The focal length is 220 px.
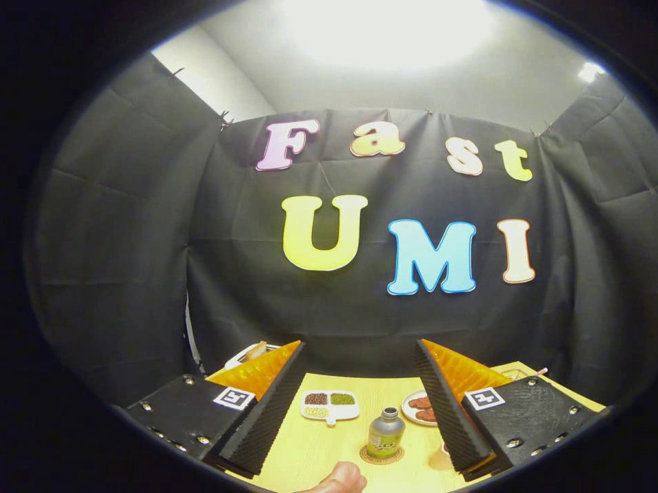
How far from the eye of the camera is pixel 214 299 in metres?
0.788

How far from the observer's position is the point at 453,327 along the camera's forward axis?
0.642 metres

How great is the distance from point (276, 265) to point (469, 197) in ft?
2.523

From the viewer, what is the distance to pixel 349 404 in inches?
15.95

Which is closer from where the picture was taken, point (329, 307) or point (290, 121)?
point (329, 307)

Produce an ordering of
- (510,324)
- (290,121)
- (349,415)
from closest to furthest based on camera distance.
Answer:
(349,415) < (510,324) < (290,121)

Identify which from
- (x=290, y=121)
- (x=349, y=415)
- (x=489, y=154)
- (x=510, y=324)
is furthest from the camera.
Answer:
(x=290, y=121)

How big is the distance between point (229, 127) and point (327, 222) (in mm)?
873

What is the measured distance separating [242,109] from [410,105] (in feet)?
4.733

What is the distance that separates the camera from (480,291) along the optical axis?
64.9 cm

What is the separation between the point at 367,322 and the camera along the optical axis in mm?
692

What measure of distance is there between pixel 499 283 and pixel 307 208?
77.4 centimetres

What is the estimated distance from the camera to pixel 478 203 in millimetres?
708

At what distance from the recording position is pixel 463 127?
785 mm

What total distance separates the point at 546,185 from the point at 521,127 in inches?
22.96

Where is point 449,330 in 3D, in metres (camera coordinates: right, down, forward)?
(0.408, 0.335, 0.643)

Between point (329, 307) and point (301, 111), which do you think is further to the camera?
point (301, 111)

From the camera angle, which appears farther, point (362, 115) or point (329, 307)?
point (362, 115)

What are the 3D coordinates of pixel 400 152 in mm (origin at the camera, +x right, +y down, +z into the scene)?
(270, -437, 792)

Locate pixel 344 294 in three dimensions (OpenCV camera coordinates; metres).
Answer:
(0.048, 0.181, 0.718)

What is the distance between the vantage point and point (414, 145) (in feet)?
2.598

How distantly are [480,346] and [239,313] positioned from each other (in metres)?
0.914

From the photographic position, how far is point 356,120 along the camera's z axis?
2.819 ft
